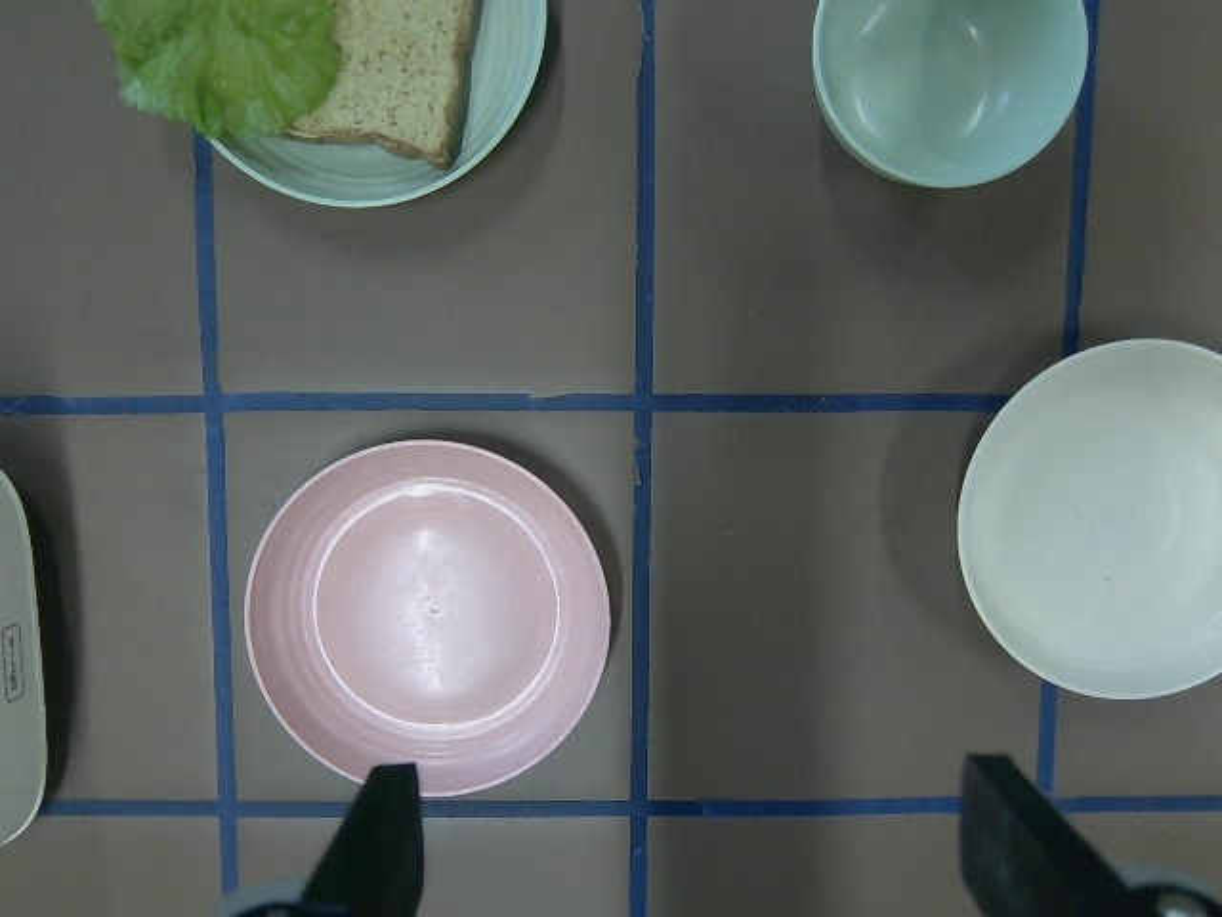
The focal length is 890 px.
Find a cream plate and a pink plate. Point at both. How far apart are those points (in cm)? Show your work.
Cream plate: at (1093, 486), depth ≈ 50.6 cm
Pink plate: at (430, 616), depth ≈ 52.2 cm
Offset in the image plane ≈ 38.6 cm
Depth offset = 52.2 - 50.6 = 1.6 cm
Distance = sqrt(offset in the image plane^2 + depth offset^2) = sqrt(38.6^2 + 1.6^2) = 38.6 cm
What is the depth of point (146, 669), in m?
0.527
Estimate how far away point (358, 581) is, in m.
0.518
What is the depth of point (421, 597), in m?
0.520
